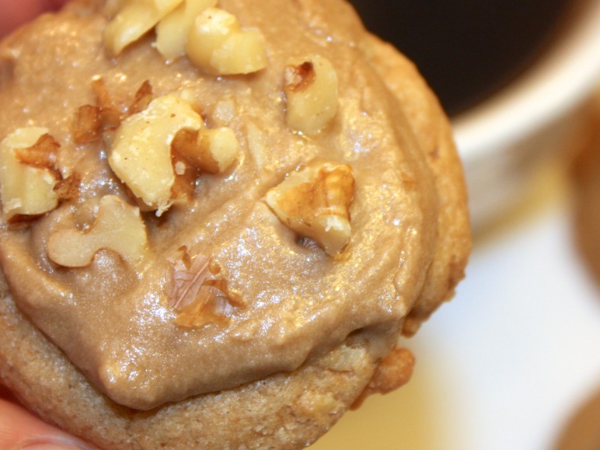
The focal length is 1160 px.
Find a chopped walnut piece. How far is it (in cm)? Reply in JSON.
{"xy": [165, 158], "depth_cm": 11.8}
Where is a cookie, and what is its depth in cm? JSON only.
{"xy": [198, 211], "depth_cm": 12.2}
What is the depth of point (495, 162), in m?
0.172
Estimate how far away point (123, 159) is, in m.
0.117
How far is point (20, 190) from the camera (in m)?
0.122
